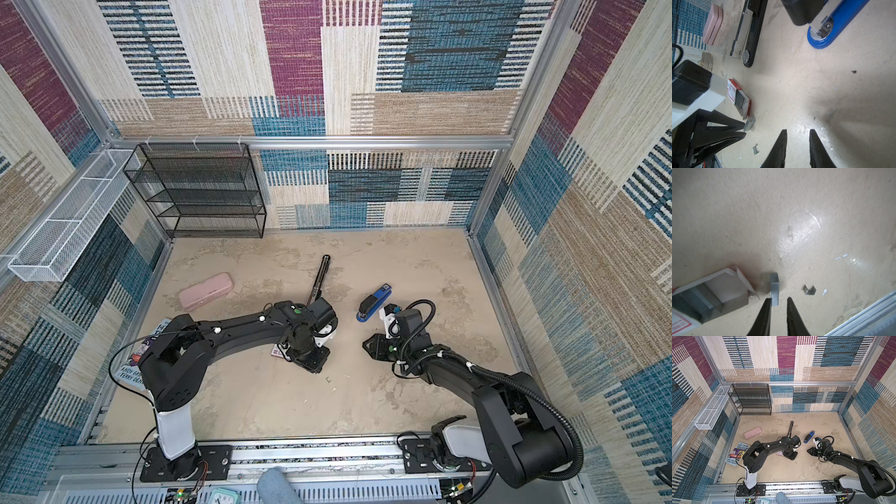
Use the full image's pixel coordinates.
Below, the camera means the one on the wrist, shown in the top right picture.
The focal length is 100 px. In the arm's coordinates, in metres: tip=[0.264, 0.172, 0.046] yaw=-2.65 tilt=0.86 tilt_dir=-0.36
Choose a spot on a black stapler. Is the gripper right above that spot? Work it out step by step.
Black stapler: pixel (747, 31)
Spot straight below the gripper: (812, 127)
Gap right in the picture ≈ -0.130 m
Gap up in the picture ≈ 0.159 m
Picture right, in the arm's axes = (cos(yaw), sin(yaw)) = (cos(-2.65), sin(-2.65)) = (-0.882, -0.472)
Picture up, in the arm's axes = (-sin(yaw), cos(yaw)) = (0.472, -0.882)
Move = gap right × picture right + gap up × picture up = -0.130 × (-0.882, -0.472) + 0.159 × (0.472, -0.882) = (0.190, -0.079) m
Goal = tip + move = (0.264, 0.172) + (0.190, -0.079) = (0.454, 0.093) m
Length of the move = √(0.190² + (-0.079)²) = 0.206 m
Lined up (within 0.02 m)? 0.206 ≥ 0.02, so no
